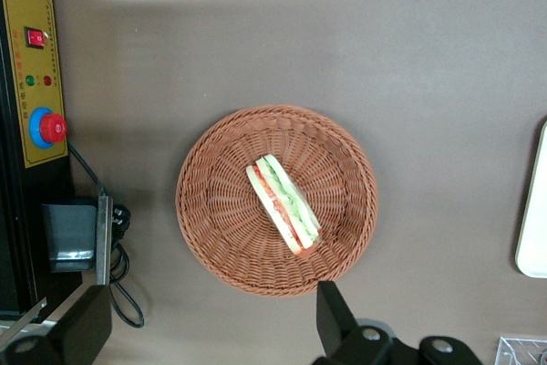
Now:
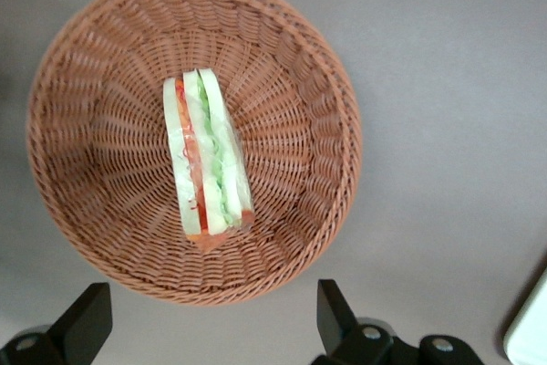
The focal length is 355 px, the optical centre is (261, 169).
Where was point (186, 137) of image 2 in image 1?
[272, 199]
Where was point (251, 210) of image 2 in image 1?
[320, 227]
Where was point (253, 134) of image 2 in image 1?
[306, 181]
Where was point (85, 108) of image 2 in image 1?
[202, 196]
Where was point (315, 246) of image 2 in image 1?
[364, 237]
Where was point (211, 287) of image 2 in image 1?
[309, 280]
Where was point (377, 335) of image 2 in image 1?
on the gripper
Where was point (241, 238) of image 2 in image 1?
[317, 245]
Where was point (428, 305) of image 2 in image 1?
[454, 252]
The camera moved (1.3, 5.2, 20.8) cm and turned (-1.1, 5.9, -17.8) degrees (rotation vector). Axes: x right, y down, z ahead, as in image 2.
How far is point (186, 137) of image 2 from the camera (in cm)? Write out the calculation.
In image 1: (272, 199)
Lens distortion: small
With the camera's turn undone = (272, 199) rotated by (1.1, -5.9, 17.8) degrees = (227, 189)
Disparity in y = 189 - 137 = 52 px
Pixels from centre = 189 - 169 = 20 px
Depth = (focal length · move down - pixels from centre · move ahead) / disparity = (355 · 5.2 - 20 · 20.8) / 52 = (1846 - 416) / 52 = 1430 / 52 = 27.5 cm
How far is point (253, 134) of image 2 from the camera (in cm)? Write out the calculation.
In image 1: (306, 181)
Lens distortion: small
With the camera's turn undone = (306, 181) rotated by (1.1, -5.9, 17.8) degrees = (265, 182)
Disparity in y = 182 - 134 = 48 px
Pixels from centre = 182 - 169 = 13 px
Depth = (focal length · move down - pixels from centre · move ahead) / disparity = (355 · 5.2 - 13 · 20.8) / 48 = (1846 - 270.4) / 48 = 1575.6 / 48 = 32.8 cm
